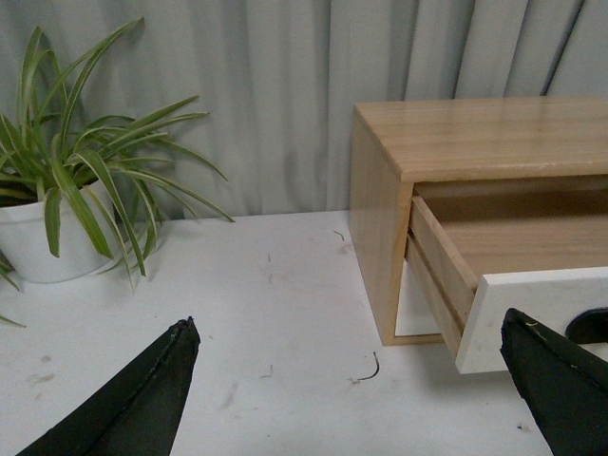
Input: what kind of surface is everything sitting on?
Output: It's a white surface with some scuffs and marks on it.
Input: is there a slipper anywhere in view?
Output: No, there's no slipper in view.
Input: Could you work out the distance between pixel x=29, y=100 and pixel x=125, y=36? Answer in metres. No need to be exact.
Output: Somewhere around 0.16 meters.
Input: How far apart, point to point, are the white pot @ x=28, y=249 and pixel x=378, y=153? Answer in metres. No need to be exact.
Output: About 0.46 meters apart.
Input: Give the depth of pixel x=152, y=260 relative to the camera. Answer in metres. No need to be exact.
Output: I'd say 0.57 meters.
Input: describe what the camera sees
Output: A wooden cabinet with its white-fronted drawer pulled open stands on the right, a leafy green plant in a pot is on the left, and dark gripper fingers show at the bottom edges.
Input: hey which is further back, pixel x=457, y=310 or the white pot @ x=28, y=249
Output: The white pot @ x=28, y=249 is farther.
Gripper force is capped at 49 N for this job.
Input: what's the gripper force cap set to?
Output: 49 N
